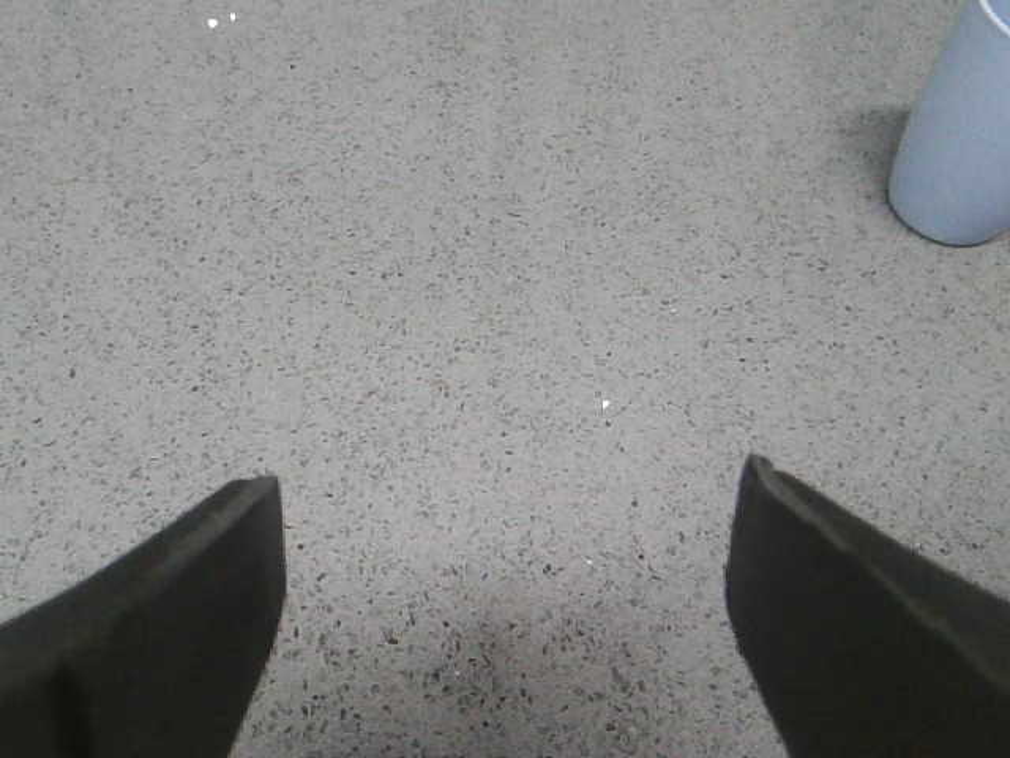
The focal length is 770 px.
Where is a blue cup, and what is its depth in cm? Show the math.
Position in the image: (949, 190)
Opposite edges: (949, 37), (949, 243)
Span in the image = 243 - 37 = 206 px
True span: about 9.2 cm
Distance = focal length * true span / span in the image = 770 * 9.2 / 206 = 34.4 cm
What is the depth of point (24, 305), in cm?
32.2
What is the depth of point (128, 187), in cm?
36.0
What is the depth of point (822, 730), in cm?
8.7
